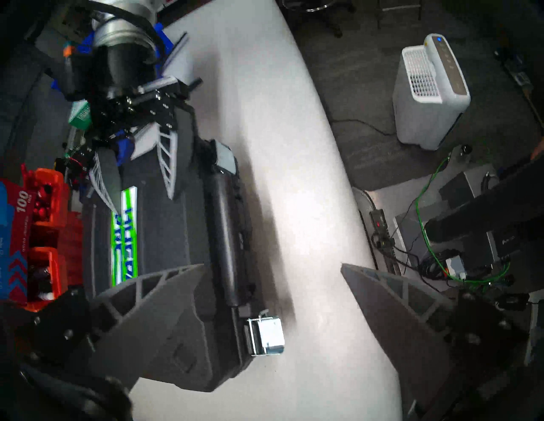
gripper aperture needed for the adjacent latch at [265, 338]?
The adjacent latch at [265, 338] is approximately 0.035 meters in width.
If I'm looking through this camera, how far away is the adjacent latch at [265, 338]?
Along the camera's viewing axis, the adjacent latch at [265, 338] is 0.188 meters out.
